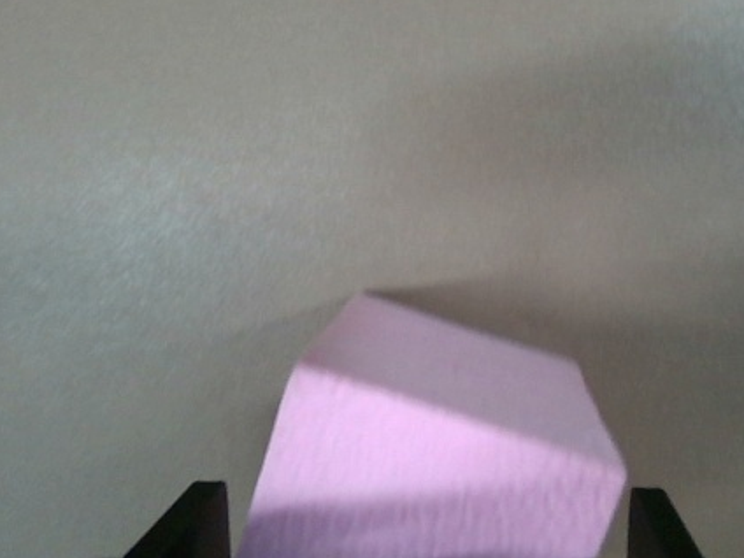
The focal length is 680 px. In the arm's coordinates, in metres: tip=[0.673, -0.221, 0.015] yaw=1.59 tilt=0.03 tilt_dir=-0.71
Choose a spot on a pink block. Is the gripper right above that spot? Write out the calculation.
Pink block: pixel (434, 509)
Going straight down, the gripper lands at: (429, 520)
Offset right in the image ≈ 0.005 m
Offset up in the image ≈ 0.025 m
Image right, in the arm's axes = (cos(yaw), sin(yaw)) = (cos(1.59), sin(1.59)) = (-0.019, 1.000)
Image up, in the arm's axes = (-sin(yaw), cos(yaw)) = (-1.000, -0.019)
Move = offset right × image right + offset up × image up = 0.005 × (-0.019, 1.000) + 0.025 × (-1.000, -0.019) = (-0.025, 0.005) m
Goal = tip + move = (0.673, -0.221) + (-0.025, 0.005) = (0.648, -0.216) m
Distance to move = √((-0.025)² + 0.005²) = 0.025 m
Lined up (within 0.02 m)? 0.025 ≥ 0.02, so no
